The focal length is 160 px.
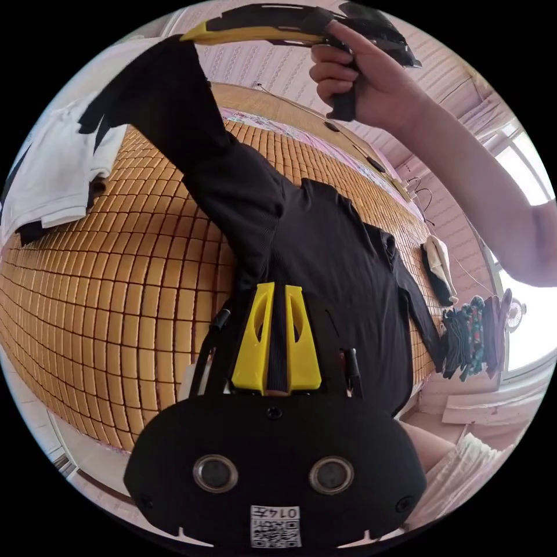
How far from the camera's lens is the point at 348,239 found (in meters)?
0.369

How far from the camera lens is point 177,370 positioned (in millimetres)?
164

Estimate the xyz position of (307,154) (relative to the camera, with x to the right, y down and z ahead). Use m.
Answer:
(0.094, -0.454, 0.461)

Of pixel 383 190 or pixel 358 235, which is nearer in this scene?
pixel 358 235

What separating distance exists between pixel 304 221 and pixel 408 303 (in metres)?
0.374

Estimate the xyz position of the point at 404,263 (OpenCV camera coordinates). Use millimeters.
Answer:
(446, -74, 488)

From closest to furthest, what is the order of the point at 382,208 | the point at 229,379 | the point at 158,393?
the point at 229,379, the point at 158,393, the point at 382,208

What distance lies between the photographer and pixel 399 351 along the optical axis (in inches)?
12.71

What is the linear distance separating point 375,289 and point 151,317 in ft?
1.408

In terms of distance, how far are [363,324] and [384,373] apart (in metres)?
0.133

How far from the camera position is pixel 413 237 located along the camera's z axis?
64.1 cm

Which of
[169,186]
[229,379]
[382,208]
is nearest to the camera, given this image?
[229,379]

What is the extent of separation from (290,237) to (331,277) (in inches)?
4.29

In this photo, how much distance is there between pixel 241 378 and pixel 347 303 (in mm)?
281

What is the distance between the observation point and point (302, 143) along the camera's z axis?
490 mm

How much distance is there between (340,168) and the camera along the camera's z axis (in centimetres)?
53.3

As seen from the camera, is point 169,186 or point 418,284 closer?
point 169,186

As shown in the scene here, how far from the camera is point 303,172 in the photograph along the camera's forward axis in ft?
1.324

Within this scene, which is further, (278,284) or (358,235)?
(358,235)

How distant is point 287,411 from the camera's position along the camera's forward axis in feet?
0.150

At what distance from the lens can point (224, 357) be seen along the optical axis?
0.068 meters

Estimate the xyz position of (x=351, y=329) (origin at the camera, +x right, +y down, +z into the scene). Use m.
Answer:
(0.134, 0.086, 0.284)

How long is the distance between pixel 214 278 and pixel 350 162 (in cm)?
82.4
